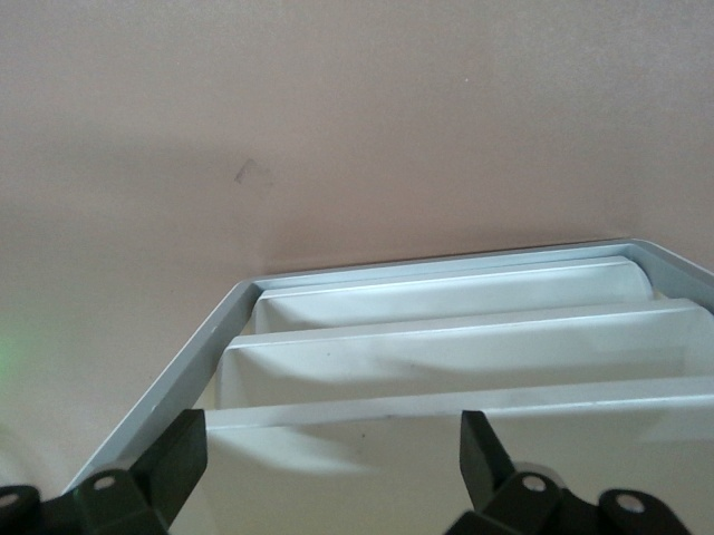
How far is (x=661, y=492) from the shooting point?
0.579ft

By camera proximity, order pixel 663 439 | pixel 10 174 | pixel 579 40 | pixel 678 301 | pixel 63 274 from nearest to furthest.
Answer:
pixel 663 439, pixel 678 301, pixel 579 40, pixel 10 174, pixel 63 274

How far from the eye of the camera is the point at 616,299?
0.920ft

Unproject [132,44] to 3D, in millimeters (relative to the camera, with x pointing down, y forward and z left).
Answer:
(-145, 272, 145)

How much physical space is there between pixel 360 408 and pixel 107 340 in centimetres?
28.5

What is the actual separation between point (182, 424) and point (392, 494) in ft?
0.32

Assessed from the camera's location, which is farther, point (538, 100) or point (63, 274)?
point (63, 274)

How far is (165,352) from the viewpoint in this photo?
0.36 metres

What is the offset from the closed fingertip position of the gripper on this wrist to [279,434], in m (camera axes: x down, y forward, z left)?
(0.003, 0.009, 0.022)

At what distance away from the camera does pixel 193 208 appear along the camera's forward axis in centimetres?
31.1

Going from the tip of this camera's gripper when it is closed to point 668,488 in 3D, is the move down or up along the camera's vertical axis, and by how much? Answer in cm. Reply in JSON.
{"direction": "down", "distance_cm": 2.6}

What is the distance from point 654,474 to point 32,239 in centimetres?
41.9

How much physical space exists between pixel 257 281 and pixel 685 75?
298 millimetres

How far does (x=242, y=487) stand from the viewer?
0.615 feet

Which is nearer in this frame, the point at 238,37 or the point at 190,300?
the point at 238,37

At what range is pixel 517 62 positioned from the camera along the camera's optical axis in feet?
0.85

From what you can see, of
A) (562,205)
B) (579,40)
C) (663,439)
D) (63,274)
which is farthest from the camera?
(63,274)

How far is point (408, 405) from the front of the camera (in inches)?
6.70

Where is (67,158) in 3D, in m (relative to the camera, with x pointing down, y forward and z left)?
(-0.081, 0.305, 0.209)

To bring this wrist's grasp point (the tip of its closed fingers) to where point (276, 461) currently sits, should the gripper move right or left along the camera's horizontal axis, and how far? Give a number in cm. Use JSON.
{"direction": "left", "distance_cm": 2.5}

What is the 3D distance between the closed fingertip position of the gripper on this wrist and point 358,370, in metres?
0.08

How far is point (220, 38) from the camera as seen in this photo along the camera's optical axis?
10.50 inches

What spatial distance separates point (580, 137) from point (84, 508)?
30.0 cm

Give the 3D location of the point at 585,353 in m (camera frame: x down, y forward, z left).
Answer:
(0.043, 0.225, -0.118)

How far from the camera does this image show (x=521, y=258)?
292 millimetres

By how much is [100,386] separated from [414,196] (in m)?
0.32

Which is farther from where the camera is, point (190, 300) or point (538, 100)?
point (190, 300)
